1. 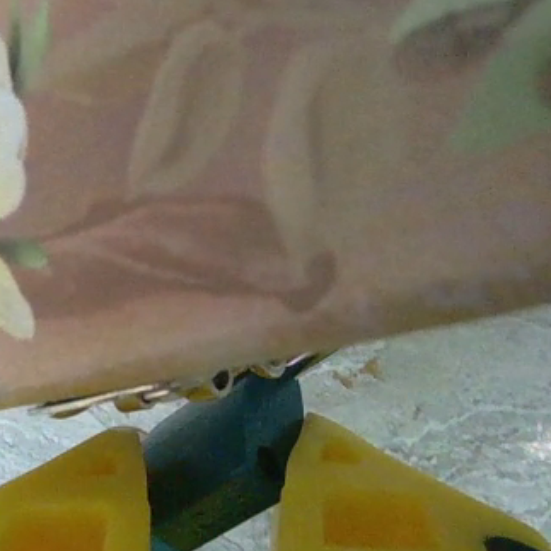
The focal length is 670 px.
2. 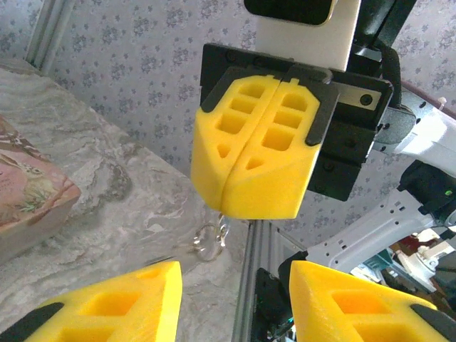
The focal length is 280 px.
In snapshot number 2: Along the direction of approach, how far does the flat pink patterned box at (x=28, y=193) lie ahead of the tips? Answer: The approach depth from the fingertips to the flat pink patterned box at (x=28, y=193) is about 21.3 cm.
